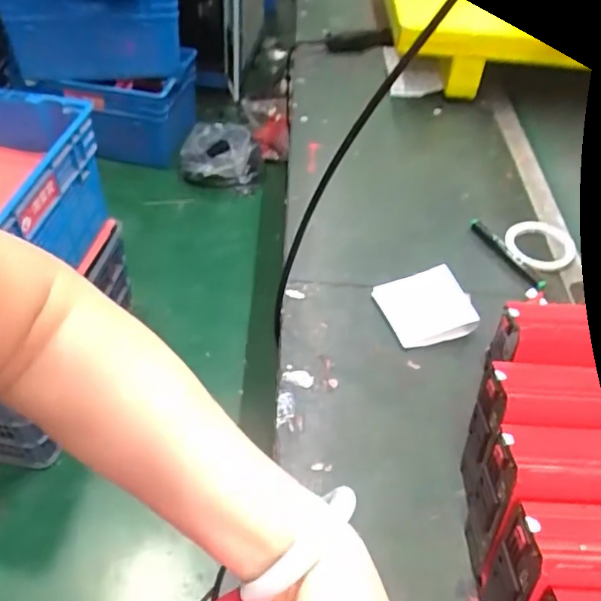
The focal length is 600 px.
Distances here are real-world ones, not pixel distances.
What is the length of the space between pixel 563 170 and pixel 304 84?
52.1cm

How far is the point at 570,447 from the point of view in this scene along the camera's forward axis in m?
0.510

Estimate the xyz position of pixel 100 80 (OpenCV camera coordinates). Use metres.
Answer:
(-0.622, -0.686, 1.874)

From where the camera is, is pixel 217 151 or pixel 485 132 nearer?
pixel 485 132

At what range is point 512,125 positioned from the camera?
1087mm

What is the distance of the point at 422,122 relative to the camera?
43.00 inches

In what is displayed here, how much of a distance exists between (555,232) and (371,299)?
0.296 m

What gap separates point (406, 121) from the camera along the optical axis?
42.86 inches

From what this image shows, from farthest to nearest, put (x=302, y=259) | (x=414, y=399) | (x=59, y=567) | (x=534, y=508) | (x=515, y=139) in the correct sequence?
(x=59, y=567) > (x=515, y=139) > (x=302, y=259) > (x=414, y=399) > (x=534, y=508)

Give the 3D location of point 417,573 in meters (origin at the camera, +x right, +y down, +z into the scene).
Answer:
(0.111, 0.257, 0.567)

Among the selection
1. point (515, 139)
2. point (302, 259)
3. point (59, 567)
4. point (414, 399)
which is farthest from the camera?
point (59, 567)

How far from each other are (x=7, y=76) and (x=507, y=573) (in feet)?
5.837

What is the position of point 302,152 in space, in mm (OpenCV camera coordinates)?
(3, -261, 1063)

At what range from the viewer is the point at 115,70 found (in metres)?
1.830

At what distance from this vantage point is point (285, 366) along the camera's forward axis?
70.7 centimetres

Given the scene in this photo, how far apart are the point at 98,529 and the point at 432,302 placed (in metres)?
0.947

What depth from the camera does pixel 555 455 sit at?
50.1 centimetres

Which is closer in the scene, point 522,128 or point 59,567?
point 522,128

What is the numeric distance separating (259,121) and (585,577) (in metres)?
1.760

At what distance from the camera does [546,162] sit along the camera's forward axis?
1.146 m

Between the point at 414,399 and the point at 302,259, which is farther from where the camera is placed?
the point at 302,259

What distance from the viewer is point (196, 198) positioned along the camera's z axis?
1.903m

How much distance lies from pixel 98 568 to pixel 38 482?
9.35 inches
